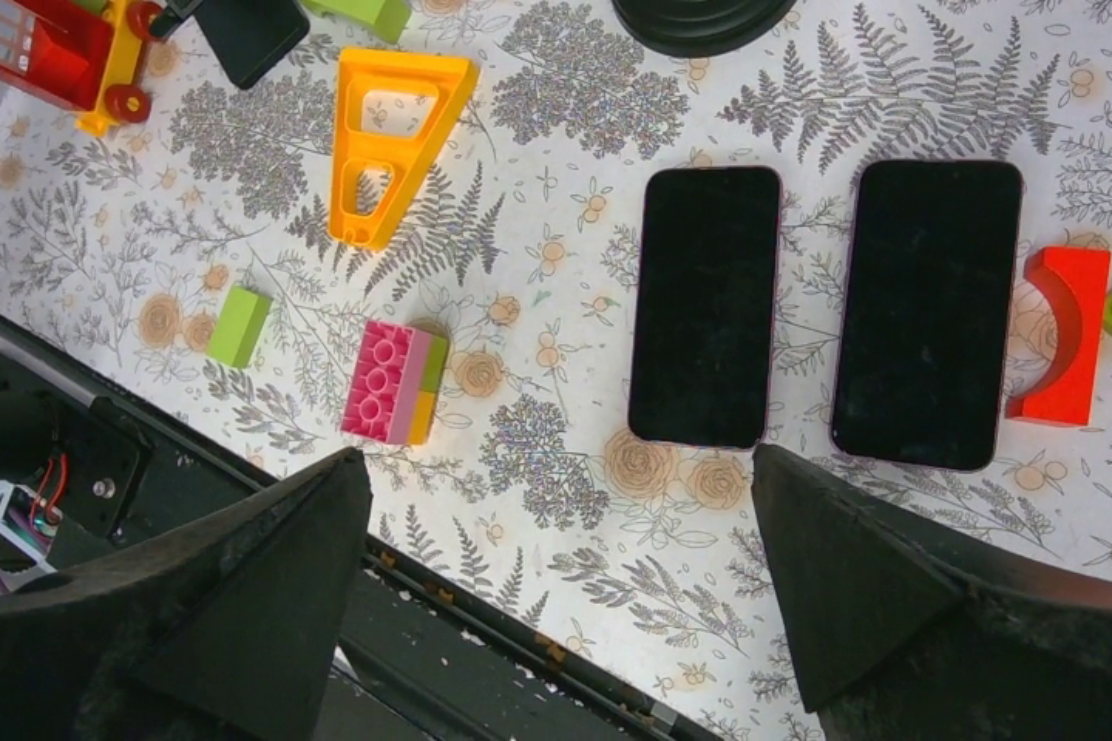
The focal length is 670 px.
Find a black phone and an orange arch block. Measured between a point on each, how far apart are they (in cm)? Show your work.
Black phone: at (700, 363), depth: about 34.2 cm
Orange arch block: at (1064, 269), depth: about 28.3 cm
Difference in the image plane: about 15.0 cm
Depth difference = 34.2 - 28.3 = 5.9 cm
Straight-line distance = sqrt(difference in the image plane^2 + depth difference^2) = sqrt(15.0^2 + 5.9^2) = 16.1 cm
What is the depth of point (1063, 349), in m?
0.294
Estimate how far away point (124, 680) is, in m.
0.067
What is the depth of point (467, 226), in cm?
40.3
